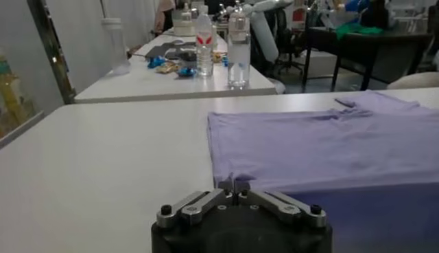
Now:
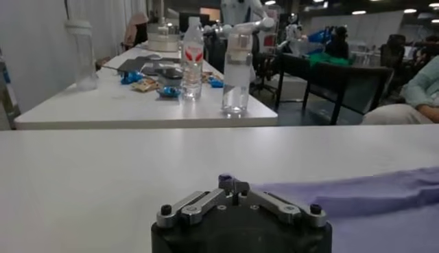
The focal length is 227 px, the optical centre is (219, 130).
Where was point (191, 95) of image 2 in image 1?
[205, 73]
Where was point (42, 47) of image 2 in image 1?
[84, 42]
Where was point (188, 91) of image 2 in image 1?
[202, 70]
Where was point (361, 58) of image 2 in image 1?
[407, 24]
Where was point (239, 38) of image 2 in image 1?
[236, 21]
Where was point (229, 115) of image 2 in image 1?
[232, 88]
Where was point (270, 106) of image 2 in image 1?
[298, 83]
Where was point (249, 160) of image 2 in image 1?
[238, 118]
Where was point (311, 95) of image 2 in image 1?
[341, 70]
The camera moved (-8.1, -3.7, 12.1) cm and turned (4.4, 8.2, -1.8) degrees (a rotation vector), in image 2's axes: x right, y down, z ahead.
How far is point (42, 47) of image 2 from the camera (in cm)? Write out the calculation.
In image 1: (84, 42)
Lens distortion: small
Without the rotation = (84, 42) rotated by (-4.4, -8.2, 1.8) degrees = (43, 49)
Parallax in y = 49 - 47 = 2 px, too small to triangulate
Estimated depth: about 189.8 cm
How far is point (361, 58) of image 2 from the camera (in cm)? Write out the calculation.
In image 1: (407, 24)
Lens distortion: small
Without the rotation = (407, 24) rotated by (-4.4, -8.2, 1.8) degrees = (356, 58)
Parallax in x = 356 - 361 = -5 px, too small to triangulate
Estimated depth: about 524.9 cm
